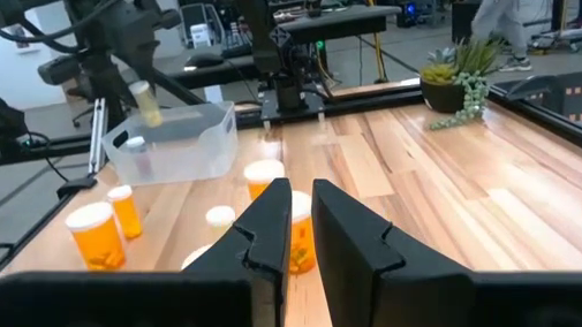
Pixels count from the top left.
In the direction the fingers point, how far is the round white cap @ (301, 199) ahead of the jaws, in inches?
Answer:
about 8.2 inches
